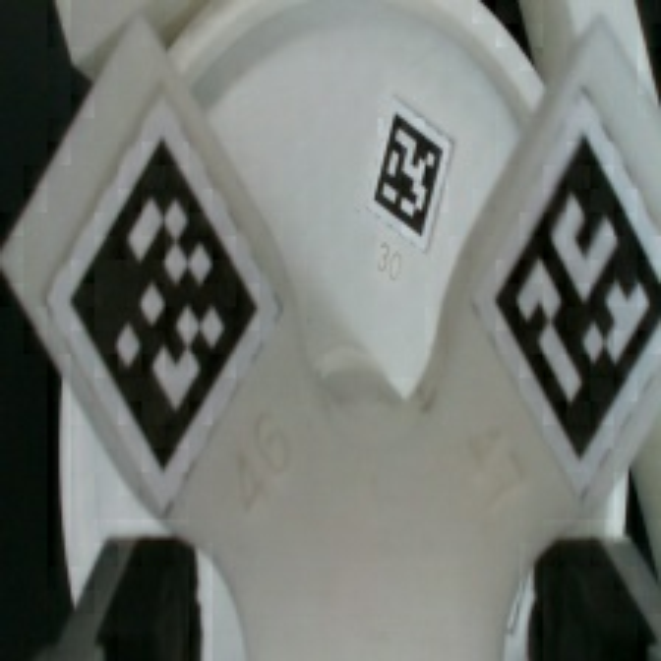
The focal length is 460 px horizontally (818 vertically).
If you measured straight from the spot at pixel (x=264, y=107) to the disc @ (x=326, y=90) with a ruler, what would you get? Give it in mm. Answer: Estimated: 24 mm.
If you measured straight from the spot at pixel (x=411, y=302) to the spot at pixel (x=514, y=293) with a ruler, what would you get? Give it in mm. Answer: Estimated: 107 mm.
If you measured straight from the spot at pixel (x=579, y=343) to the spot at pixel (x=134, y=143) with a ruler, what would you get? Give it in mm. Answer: Estimated: 70 mm.
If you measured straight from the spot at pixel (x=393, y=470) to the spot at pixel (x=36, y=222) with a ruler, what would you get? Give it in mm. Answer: Estimated: 57 mm.
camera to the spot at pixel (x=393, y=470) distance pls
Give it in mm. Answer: Its depth is about 72 mm.
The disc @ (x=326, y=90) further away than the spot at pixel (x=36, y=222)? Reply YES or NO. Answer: YES
